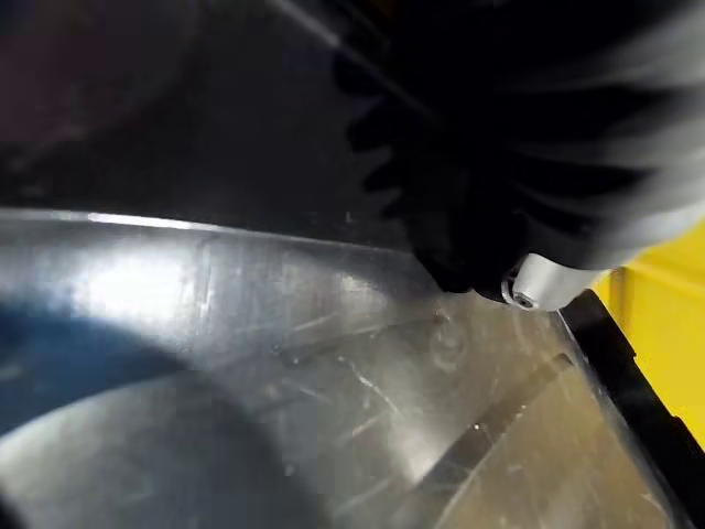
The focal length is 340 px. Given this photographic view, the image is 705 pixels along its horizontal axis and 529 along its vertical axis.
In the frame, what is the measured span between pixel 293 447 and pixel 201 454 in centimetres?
1.8

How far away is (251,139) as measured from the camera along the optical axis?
6.8cm

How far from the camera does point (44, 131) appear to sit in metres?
0.06

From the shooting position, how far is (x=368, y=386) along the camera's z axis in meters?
0.09

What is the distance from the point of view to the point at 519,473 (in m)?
0.11

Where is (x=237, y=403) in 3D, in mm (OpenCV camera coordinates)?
(-25, 24, 69)

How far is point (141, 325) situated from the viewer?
0.06 meters

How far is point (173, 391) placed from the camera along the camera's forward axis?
0.06m

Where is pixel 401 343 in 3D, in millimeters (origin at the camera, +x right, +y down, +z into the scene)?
(12, 18, 102)

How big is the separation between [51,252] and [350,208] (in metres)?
0.06

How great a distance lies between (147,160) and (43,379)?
40 mm

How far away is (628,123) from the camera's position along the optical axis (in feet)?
0.20

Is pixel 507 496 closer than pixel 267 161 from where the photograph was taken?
No

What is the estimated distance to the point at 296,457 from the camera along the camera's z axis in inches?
2.82

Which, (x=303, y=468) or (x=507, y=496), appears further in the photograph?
(x=507, y=496)

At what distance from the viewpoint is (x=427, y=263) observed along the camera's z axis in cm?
11.7

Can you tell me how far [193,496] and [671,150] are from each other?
0.359ft

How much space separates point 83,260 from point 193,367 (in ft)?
0.09

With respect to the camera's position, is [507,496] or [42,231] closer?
[42,231]

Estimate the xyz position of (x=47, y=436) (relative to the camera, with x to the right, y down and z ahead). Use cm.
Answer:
(-4.7, 2.3, 5.2)

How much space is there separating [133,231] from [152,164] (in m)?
0.01
